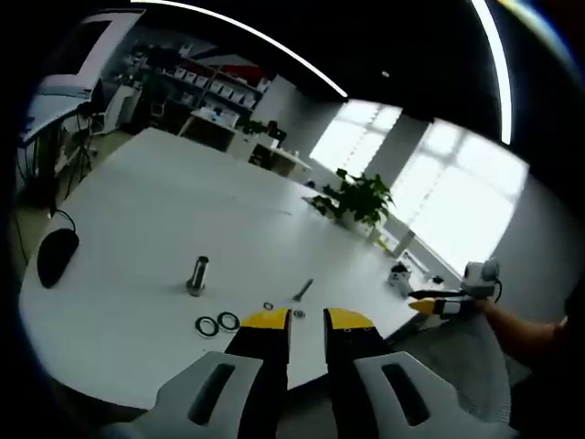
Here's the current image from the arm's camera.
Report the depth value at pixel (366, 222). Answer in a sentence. It's 1.18 m away.
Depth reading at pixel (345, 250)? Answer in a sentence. Pixel (345, 250) sits about 0.82 m away.
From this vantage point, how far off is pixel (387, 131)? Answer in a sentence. It's roughly 3.55 m from the lens.
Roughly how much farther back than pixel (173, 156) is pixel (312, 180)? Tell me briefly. Around 4.26 m, I think.
